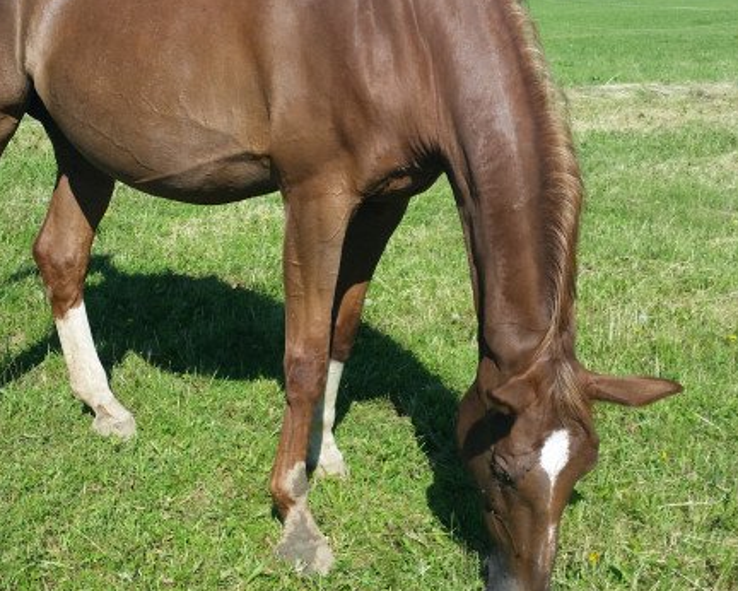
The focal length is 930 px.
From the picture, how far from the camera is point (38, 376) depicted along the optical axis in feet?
16.0

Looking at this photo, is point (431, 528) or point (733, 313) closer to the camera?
point (431, 528)

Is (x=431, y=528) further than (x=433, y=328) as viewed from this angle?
No

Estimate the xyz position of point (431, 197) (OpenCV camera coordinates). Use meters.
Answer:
(0.59, -0.93, 8.84)

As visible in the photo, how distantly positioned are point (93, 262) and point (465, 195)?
4.22 m

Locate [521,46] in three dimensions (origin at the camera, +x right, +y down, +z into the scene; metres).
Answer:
(0.50, -0.81, 3.06)

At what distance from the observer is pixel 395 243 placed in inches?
285

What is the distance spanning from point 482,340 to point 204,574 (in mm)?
1326

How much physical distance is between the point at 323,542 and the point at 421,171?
1.43m

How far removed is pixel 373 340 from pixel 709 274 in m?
2.50

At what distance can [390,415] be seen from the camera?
15.3 ft

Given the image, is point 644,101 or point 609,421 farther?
point 644,101

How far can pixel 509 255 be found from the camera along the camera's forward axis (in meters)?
2.98

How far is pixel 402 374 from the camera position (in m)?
5.04

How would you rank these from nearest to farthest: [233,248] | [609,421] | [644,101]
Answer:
1. [609,421]
2. [233,248]
3. [644,101]

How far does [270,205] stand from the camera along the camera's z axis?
832 centimetres

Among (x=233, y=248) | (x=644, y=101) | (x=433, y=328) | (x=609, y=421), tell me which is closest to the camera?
(x=609, y=421)

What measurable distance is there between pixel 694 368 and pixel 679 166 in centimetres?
569

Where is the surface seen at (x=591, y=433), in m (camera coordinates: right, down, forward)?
(0.68, 0.42, 2.87)

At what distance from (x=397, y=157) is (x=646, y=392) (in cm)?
114

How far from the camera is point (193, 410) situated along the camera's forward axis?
4.59 metres

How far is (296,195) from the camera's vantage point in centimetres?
339

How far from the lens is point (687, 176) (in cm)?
961
